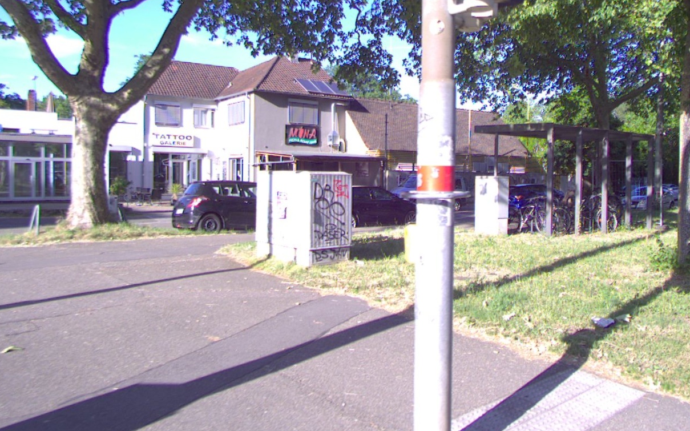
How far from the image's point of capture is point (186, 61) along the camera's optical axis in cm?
4278

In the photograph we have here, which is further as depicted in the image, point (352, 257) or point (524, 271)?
point (352, 257)

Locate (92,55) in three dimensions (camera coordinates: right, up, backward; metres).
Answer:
(-5.88, 3.61, -13.44)

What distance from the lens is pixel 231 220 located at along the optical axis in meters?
15.0

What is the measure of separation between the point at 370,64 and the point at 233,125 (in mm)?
18771

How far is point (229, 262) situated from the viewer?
29.7ft

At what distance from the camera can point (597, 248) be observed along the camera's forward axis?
35.8 ft

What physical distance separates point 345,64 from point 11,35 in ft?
33.2

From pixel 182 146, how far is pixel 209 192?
2549 centimetres

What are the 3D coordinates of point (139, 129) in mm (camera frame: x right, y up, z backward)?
(-13249, 5401, -37370)

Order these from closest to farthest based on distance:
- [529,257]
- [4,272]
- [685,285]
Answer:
[685,285] → [4,272] → [529,257]

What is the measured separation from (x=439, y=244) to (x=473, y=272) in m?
2.25

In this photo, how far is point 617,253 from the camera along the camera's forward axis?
413 inches

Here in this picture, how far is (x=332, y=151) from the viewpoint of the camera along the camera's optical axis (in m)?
36.2

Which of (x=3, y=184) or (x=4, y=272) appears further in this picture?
(x=3, y=184)

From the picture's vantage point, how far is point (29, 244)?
40.5 feet

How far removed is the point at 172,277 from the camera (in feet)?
25.6

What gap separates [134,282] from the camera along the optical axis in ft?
24.8

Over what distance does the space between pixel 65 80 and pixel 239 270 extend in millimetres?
7786

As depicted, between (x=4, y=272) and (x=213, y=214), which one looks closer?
(x=4, y=272)

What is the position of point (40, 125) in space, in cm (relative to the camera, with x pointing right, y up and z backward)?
(-1704, 487, -3268)

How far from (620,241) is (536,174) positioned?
1214 inches

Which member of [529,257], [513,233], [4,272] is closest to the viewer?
[4,272]
